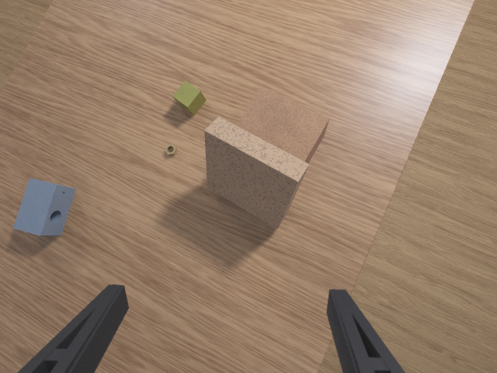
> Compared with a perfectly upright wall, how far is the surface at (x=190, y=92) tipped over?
Roughly 90°
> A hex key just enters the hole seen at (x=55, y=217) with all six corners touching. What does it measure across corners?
Roughly 21 millimeters
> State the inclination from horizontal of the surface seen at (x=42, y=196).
Roughly 0°
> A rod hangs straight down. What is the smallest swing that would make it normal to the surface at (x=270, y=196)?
Roughly 64°
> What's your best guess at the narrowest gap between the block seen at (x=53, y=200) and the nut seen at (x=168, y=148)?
Roughly 171 millimeters
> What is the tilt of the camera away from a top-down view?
Roughly 13°
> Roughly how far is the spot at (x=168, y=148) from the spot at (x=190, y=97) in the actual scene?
Roughly 88 millimeters
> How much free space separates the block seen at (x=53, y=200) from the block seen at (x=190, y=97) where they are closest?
Roughly 226 millimeters
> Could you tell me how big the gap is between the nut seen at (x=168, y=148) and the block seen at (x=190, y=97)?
Roughly 59 millimeters
